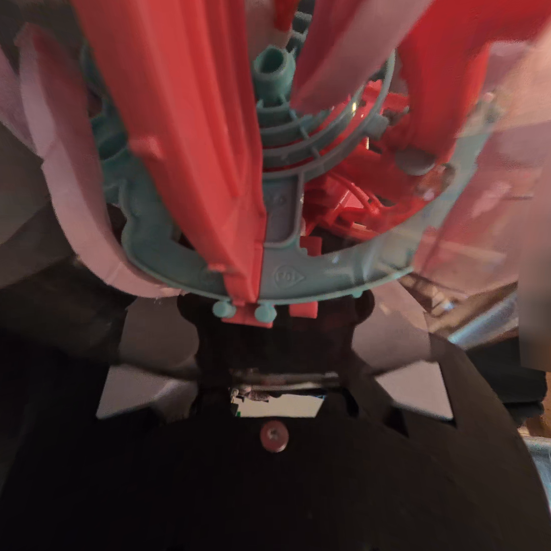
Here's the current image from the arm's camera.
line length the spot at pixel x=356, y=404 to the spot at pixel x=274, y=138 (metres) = 0.087
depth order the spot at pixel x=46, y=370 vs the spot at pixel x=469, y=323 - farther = spot at pixel x=46, y=370
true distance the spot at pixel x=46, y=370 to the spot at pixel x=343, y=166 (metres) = 0.220
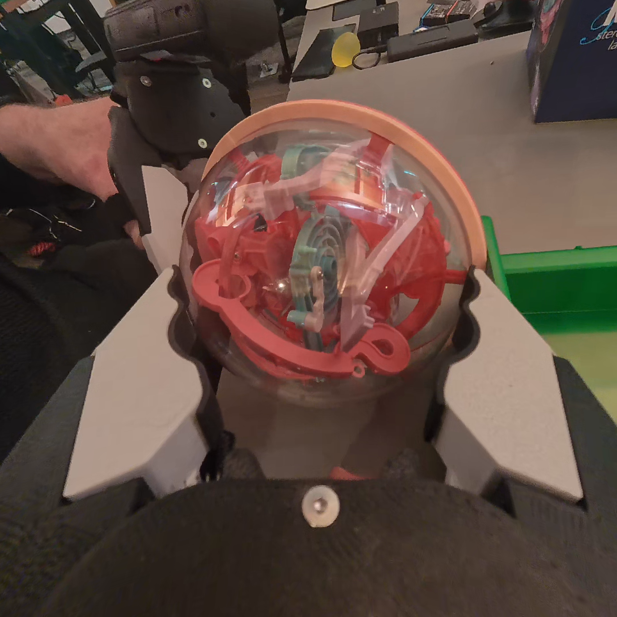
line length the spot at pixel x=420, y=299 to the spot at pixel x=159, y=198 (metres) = 0.164
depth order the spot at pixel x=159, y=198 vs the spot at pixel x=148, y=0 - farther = spot at pixel x=159, y=198
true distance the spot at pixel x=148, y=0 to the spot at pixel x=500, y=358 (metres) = 0.214
